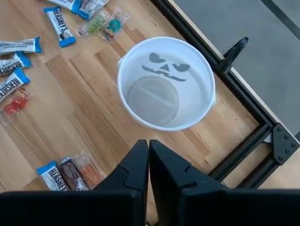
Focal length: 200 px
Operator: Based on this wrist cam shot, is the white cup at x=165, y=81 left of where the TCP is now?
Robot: No
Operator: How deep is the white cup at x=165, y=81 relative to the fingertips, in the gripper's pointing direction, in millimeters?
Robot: 322 mm.
